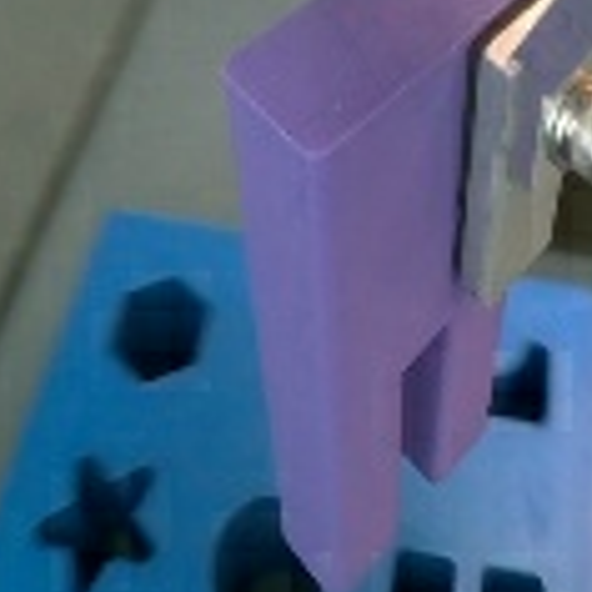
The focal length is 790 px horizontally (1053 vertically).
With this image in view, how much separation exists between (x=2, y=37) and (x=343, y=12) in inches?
13.25

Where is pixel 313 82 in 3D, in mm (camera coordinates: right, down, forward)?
(3, -23, 115)

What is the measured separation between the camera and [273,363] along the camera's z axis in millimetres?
149

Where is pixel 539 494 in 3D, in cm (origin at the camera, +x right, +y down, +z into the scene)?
(9.3, 5.7, 29.0)

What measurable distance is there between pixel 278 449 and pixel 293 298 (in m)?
0.045

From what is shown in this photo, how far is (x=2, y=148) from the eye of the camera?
16.46 inches

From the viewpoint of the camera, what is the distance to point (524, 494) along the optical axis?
0.291 m

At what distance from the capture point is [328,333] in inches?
5.12

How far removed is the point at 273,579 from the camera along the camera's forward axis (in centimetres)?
33.5

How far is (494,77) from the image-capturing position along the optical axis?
0.385 feet

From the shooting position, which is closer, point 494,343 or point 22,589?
point 494,343

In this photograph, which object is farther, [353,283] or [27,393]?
[27,393]

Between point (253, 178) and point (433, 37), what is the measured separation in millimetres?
32

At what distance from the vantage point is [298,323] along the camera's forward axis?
13.3cm

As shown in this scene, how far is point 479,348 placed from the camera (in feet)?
0.583

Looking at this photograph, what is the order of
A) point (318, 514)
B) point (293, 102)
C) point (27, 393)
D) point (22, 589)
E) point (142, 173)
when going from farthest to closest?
point (142, 173), point (27, 393), point (22, 589), point (318, 514), point (293, 102)

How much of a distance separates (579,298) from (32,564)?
0.234 m

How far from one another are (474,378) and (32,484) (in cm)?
19.5

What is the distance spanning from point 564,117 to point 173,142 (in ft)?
1.233

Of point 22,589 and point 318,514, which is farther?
point 22,589

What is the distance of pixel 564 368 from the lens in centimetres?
31.7

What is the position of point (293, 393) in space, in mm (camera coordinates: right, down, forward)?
(0, 14, 148)

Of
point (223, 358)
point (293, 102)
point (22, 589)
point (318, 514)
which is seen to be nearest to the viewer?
point (293, 102)
